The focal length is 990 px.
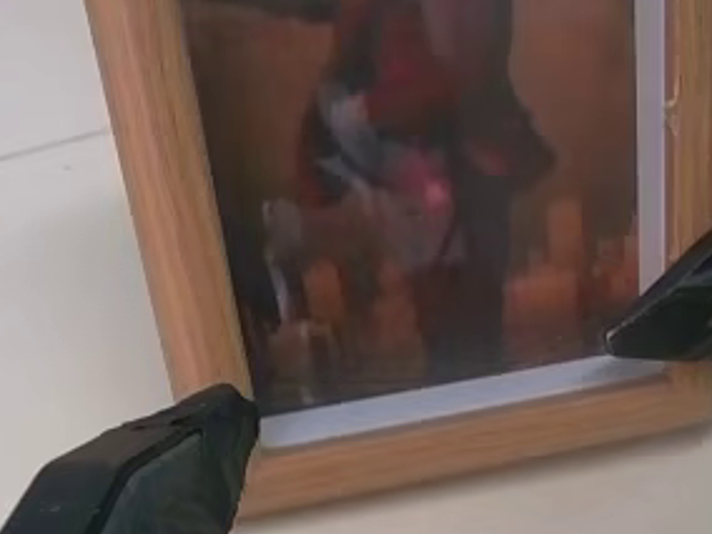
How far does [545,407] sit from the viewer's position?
0.684 ft

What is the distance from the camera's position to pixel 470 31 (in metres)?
0.192

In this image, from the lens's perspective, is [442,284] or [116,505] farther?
[442,284]

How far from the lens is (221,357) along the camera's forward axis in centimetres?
19.9

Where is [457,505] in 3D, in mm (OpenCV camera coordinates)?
(22, 52, 213)

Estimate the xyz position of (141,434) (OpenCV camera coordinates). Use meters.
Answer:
(-0.019, 0.015, 0.089)

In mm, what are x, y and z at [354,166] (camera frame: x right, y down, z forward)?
(0, -19, 197)

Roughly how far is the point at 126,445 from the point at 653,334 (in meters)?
0.137

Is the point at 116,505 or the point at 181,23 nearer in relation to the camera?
the point at 116,505

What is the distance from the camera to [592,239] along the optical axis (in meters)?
0.206

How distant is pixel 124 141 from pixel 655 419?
0.123 meters

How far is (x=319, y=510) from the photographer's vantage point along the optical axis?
0.700 ft

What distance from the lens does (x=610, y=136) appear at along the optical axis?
199 millimetres

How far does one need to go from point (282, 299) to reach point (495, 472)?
63mm

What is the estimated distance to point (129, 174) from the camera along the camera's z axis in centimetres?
18.9

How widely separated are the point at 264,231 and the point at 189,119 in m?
0.026

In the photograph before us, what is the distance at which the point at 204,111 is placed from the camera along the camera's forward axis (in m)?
0.189

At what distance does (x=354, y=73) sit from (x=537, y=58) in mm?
36

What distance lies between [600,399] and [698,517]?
0.035m

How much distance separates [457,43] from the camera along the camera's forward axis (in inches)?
7.58
